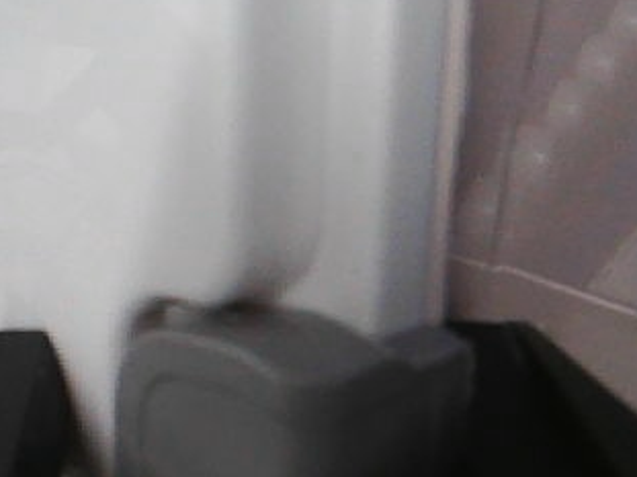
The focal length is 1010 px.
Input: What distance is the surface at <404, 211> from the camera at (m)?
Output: Looks like 0.098 meters.
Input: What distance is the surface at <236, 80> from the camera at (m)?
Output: Looks like 0.090 meters.
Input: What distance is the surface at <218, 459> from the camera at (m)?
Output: Looks like 0.093 meters.
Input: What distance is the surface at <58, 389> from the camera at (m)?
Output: Looks like 0.110 meters.
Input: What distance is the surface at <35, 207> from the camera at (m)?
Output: Looks like 0.115 meters.
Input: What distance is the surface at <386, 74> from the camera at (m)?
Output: Looks like 0.093 meters.
